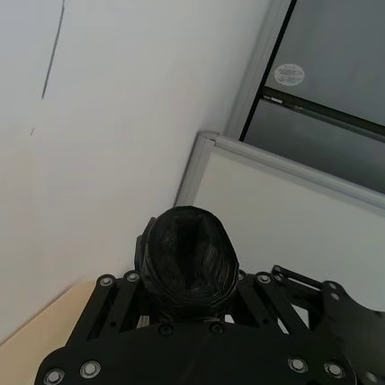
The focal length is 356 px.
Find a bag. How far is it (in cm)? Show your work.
Pixel: (190, 255)
Edges: (145, 286), (231, 245)
Apparent size = √((231 - 145)² + (286 - 245)²) = 95 px
Actual size ≈ 4.1 cm
Depth = focal length · actual size / apparent size = 356 · 4.1 / 95 = 15.4 cm
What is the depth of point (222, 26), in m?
0.561
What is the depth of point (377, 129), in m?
1.006
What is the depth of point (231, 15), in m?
0.585
